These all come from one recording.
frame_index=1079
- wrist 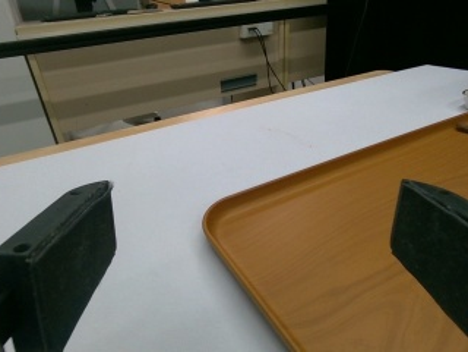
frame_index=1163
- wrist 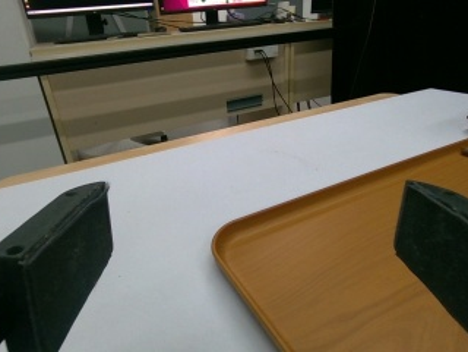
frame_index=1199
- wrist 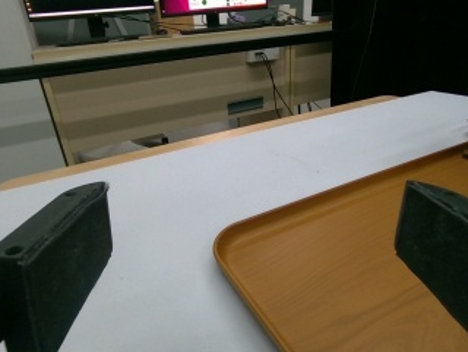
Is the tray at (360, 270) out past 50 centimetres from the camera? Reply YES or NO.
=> NO
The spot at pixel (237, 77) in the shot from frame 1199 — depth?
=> 152.6 centimetres
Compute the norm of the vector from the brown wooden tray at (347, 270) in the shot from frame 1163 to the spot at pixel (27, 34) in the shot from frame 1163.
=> 135.7 centimetres
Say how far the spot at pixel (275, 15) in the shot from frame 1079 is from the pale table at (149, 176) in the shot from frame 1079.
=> 110.4 centimetres
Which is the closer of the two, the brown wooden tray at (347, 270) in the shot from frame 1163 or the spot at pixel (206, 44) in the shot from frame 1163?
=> The brown wooden tray at (347, 270) in the shot from frame 1163
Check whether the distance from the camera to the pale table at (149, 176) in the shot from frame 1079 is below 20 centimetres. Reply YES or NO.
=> NO
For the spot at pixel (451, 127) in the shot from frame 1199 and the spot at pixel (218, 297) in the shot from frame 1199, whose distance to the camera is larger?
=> The spot at pixel (451, 127) in the shot from frame 1199
